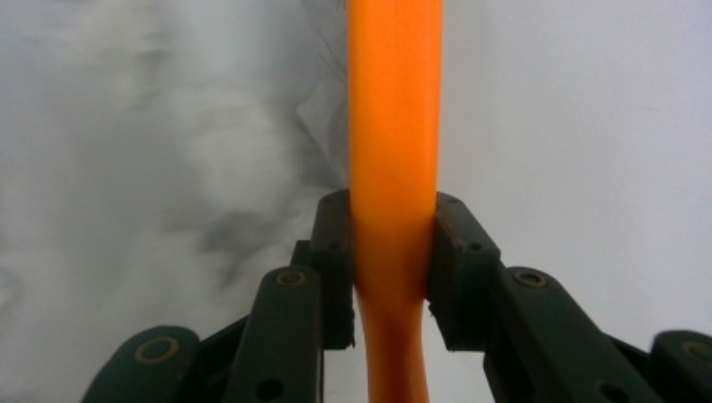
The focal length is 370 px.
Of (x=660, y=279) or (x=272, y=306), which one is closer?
(x=272, y=306)

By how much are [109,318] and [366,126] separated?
0.437 ft

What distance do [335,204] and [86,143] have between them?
104 mm

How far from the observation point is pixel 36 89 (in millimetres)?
132

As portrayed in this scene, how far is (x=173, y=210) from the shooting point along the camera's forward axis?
0.470ft

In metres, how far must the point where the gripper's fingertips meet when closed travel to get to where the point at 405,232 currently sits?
0.024

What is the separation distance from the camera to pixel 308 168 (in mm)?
150

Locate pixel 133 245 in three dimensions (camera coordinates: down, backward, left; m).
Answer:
(0.017, -0.143, 0.087)

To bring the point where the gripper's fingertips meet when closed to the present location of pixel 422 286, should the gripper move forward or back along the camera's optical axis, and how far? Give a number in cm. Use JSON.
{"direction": "back", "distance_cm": 1.9}

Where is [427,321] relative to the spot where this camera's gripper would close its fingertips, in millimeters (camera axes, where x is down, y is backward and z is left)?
(48, -58, -25)

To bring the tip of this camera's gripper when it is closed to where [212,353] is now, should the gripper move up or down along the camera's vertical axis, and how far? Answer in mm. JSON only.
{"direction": "down", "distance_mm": 19}

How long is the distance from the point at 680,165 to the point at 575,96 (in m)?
0.073

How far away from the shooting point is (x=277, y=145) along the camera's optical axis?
0.478 feet

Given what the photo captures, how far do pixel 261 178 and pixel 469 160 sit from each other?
0.298 ft

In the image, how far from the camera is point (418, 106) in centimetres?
8.2

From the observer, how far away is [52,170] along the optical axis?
13.5 cm

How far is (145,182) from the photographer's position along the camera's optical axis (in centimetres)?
14.1

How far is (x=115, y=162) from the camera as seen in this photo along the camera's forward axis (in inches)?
5.45

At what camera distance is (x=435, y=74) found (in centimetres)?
8.3

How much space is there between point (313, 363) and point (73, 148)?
0.137 m

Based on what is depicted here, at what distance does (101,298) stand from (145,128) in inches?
2.72

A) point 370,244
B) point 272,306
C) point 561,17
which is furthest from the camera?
point 561,17

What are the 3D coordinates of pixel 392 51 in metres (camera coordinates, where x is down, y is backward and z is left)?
(-0.033, -0.078, -0.008)

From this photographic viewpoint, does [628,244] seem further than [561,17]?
Yes

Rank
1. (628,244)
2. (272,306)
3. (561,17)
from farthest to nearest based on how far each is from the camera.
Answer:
1. (628,244)
2. (561,17)
3. (272,306)

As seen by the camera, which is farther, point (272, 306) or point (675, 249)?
point (675, 249)

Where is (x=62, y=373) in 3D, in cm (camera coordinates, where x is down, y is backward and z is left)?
(6.8, -14.4, 11.6)
